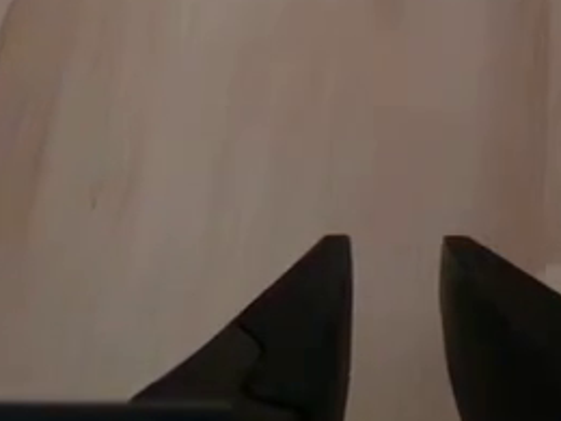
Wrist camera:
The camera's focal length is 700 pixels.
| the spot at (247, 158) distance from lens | 0.17 meters. |
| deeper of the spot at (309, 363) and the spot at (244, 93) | The spot at (244, 93). |
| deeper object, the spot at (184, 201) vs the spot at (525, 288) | The spot at (184, 201). |
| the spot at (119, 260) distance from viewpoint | 0.17 meters. |
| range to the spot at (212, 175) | 0.17 meters. |
